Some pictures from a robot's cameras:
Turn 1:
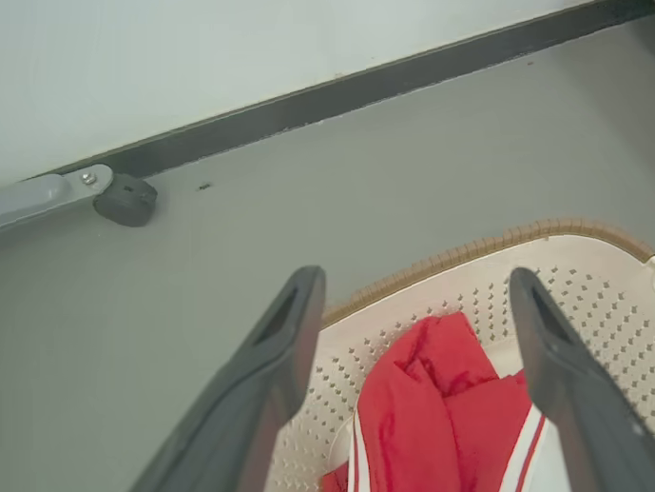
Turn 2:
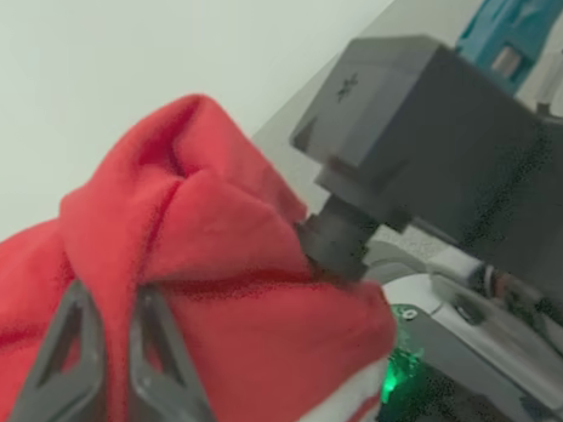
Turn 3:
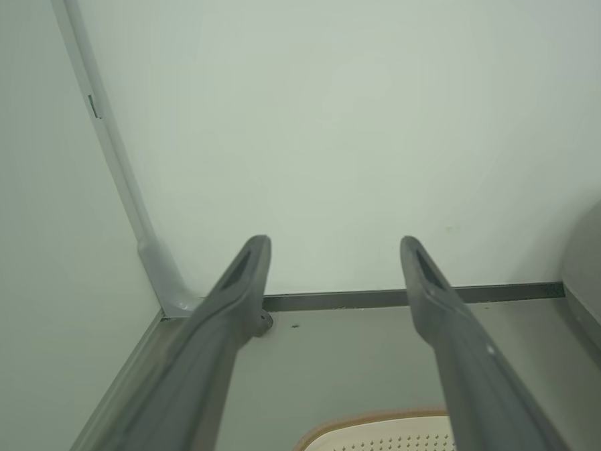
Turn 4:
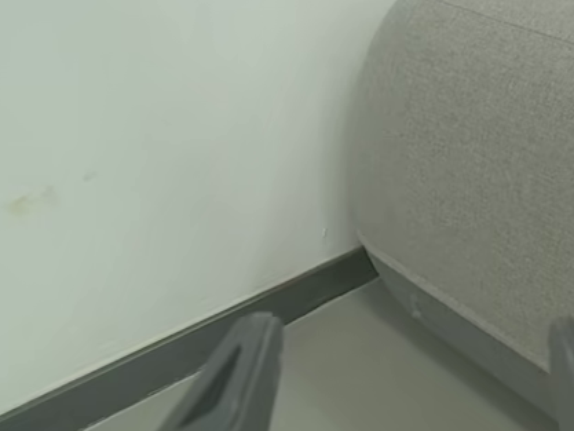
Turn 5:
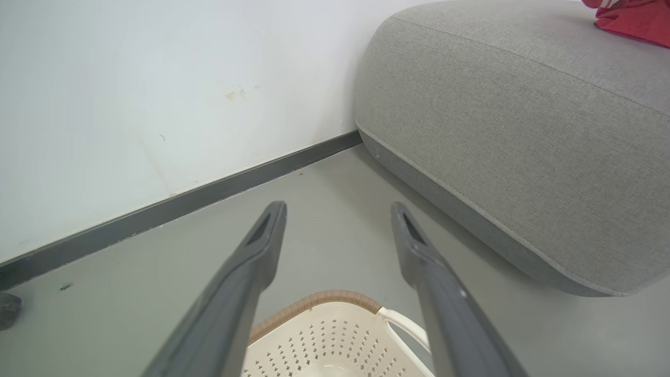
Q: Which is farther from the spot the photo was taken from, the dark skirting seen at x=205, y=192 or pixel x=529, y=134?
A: The dark skirting seen at x=205, y=192
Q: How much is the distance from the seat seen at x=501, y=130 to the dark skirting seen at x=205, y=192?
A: 50.8 centimetres
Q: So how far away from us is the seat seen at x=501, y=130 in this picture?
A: 33.9 centimetres
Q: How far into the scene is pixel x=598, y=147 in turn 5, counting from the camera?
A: 26.9 centimetres
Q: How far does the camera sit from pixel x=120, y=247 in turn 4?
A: 53.5 centimetres
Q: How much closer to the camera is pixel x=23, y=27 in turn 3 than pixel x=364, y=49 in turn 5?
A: 13.1 centimetres
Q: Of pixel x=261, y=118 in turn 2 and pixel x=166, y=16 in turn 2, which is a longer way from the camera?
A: Pixel x=261, y=118 in turn 2
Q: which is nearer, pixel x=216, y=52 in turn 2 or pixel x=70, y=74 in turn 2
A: Pixel x=70, y=74 in turn 2
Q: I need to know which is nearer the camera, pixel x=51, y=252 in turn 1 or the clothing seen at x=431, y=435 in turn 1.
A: The clothing seen at x=431, y=435 in turn 1
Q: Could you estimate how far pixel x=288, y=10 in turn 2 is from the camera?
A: 107.0 centimetres
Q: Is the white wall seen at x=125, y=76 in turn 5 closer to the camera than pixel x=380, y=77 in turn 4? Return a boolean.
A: True
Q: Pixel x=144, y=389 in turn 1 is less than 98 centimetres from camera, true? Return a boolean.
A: True
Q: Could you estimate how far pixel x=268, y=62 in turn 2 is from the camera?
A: 103.5 centimetres
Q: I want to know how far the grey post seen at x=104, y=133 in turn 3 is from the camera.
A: 57.2 centimetres
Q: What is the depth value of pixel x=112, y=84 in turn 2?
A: 77.1 centimetres
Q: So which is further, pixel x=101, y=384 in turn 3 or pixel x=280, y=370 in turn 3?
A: Pixel x=280, y=370 in turn 3
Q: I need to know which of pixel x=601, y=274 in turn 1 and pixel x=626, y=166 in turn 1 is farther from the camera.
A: Pixel x=626, y=166 in turn 1
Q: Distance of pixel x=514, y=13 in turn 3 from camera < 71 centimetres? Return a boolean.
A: True
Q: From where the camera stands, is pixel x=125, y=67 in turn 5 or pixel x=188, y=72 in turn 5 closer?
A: Pixel x=125, y=67 in turn 5
